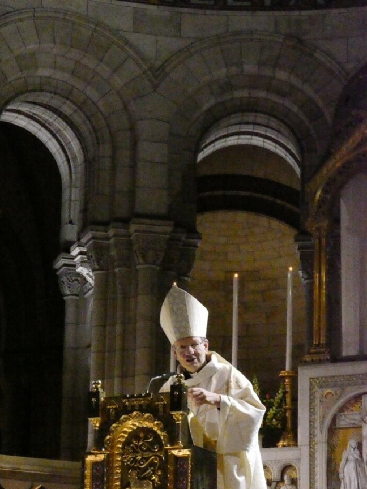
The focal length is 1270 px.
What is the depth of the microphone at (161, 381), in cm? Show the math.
Edge pixels: (169, 372), (147, 394)
Actual size across the line of sight: about 16.9 cm
Apparent size = sqrt((169 - 147)^2 + (394 - 372)^2) = 31 px
Distance from the camera = focal length * actual size / apparent size = 1270 * 16.9 / 31 = 692.4 cm
